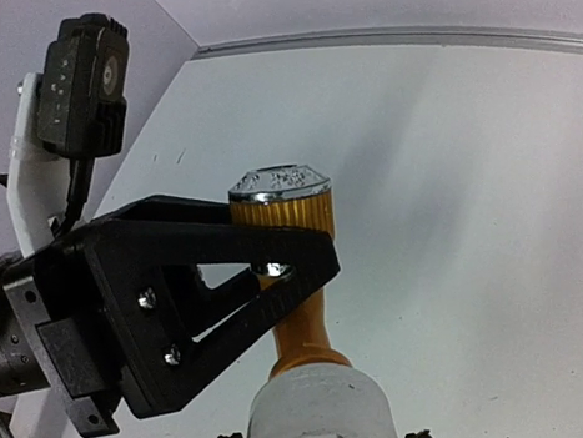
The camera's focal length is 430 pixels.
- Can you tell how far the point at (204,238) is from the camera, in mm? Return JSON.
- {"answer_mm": 134}
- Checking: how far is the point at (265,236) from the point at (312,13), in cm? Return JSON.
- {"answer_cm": 50.7}
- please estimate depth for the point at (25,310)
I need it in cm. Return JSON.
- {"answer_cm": 11.5}
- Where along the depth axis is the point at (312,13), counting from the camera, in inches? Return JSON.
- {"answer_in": 21.7}
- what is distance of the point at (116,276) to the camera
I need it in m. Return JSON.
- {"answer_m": 0.124}
